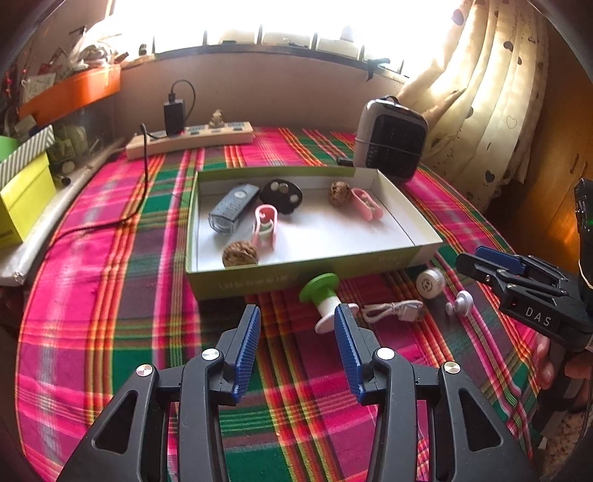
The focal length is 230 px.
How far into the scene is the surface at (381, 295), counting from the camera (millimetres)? 191 mm
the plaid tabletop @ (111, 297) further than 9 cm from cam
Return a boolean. true
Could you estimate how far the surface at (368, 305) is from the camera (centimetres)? 18 cm
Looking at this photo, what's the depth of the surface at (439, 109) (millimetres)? 432 mm
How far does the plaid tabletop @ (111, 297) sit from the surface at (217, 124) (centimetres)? 37 cm
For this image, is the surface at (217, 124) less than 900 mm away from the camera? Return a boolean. true
